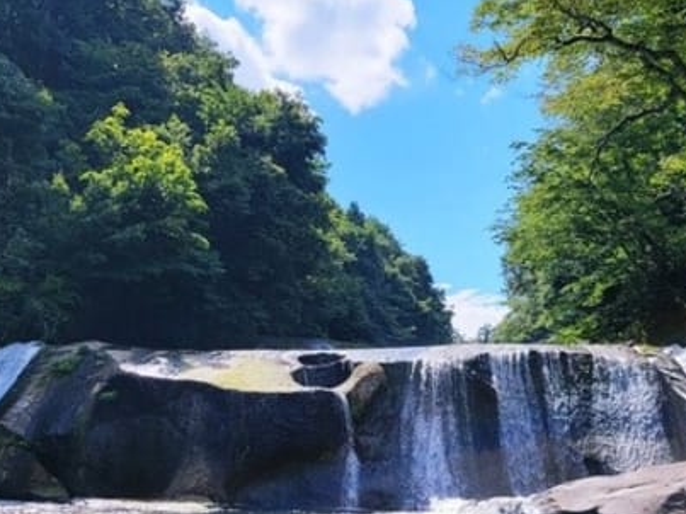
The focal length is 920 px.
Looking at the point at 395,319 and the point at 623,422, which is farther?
the point at 395,319

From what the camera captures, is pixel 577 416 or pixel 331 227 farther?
pixel 331 227

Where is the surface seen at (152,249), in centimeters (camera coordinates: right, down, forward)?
(-582, -23, 2812)

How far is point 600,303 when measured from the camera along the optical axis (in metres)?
25.3

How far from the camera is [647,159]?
23.5 m

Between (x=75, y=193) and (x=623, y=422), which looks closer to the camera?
(x=623, y=422)

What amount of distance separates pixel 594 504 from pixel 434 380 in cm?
538

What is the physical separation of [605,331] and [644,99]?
248 inches

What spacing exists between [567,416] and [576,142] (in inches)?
372

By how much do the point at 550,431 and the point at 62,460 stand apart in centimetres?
919

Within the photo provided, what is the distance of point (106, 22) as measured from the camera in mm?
41179

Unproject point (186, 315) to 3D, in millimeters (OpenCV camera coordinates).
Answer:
(-5429, 2039, 31861)

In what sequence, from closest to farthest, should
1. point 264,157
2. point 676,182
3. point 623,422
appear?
1. point 623,422
2. point 676,182
3. point 264,157

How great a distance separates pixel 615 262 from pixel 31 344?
14565 millimetres

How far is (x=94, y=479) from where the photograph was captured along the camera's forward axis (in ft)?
56.5

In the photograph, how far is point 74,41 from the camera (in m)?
38.0

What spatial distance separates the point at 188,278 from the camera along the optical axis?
30069 millimetres

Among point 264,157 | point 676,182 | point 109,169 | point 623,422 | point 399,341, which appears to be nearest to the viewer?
point 623,422

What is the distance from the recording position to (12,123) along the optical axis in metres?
27.4

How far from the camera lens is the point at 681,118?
24.2m

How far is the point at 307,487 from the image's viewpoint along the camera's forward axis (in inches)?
653

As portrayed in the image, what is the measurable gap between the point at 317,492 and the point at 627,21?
1186cm

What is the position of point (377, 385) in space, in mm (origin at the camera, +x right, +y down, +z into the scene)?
(647, 2445, 17444)
